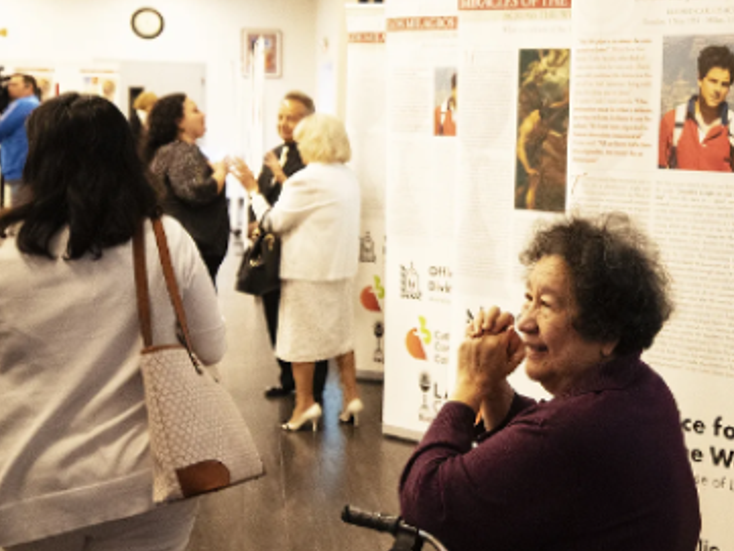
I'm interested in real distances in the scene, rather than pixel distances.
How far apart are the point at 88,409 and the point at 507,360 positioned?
30.6 inches

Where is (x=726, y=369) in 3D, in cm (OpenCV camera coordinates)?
(79, 21, 247)

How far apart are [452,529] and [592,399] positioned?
296mm

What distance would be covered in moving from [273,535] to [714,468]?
2.04 meters

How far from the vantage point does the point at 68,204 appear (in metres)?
2.10

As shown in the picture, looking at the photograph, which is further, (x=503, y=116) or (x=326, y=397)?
(x=326, y=397)

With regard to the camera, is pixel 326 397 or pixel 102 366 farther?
pixel 326 397

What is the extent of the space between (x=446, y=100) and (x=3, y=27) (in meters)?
13.4

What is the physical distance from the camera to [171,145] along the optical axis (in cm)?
579

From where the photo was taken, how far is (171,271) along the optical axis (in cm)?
217

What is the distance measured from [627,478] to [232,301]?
7.94 m

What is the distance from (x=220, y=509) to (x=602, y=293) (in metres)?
2.90

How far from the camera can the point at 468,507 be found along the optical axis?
1724 mm

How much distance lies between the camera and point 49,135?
2.11 metres

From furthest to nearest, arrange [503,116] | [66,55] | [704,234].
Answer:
1. [66,55]
2. [503,116]
3. [704,234]

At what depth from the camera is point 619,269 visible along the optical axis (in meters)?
1.84

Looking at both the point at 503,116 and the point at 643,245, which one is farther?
the point at 503,116

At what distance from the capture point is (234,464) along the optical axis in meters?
2.11

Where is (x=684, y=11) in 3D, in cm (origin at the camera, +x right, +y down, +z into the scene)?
(73, -60, 259)

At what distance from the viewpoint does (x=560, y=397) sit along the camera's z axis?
5.94 feet

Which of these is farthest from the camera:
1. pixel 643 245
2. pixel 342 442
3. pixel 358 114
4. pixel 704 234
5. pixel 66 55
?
pixel 66 55

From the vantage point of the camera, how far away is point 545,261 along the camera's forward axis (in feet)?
6.26

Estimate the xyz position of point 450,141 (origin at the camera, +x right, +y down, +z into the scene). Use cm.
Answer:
(38, -60, 515)
